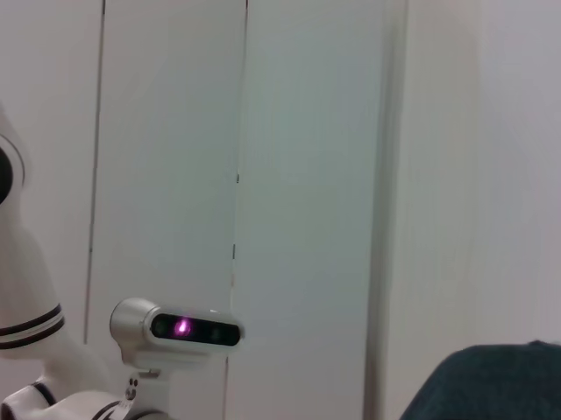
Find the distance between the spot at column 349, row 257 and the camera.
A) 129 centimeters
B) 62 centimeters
A
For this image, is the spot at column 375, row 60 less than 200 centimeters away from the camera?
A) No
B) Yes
B
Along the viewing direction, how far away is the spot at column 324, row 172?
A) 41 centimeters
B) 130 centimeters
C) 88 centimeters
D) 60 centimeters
B
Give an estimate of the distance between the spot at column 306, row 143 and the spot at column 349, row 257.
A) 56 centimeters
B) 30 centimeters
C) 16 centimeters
B
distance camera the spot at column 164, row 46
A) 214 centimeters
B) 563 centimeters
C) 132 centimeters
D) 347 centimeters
C
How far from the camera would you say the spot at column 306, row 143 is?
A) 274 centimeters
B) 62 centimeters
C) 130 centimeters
C
